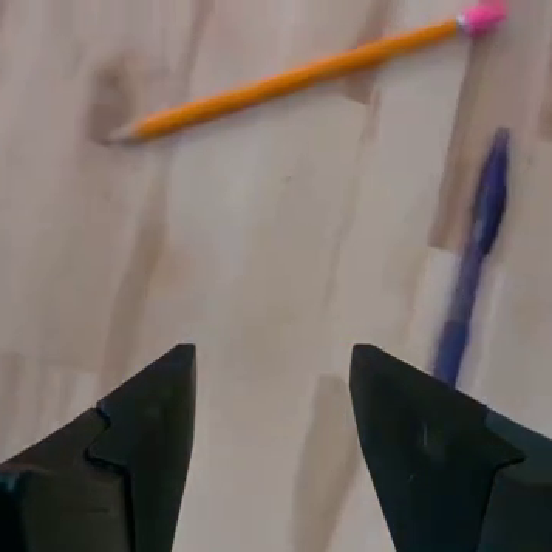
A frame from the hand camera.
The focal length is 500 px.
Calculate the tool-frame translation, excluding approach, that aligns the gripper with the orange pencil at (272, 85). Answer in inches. right by 0.2 in, up by 2.4 in
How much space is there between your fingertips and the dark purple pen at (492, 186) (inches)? about 7.4 in
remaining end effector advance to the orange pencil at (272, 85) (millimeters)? about 142 mm
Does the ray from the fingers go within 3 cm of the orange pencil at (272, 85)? no
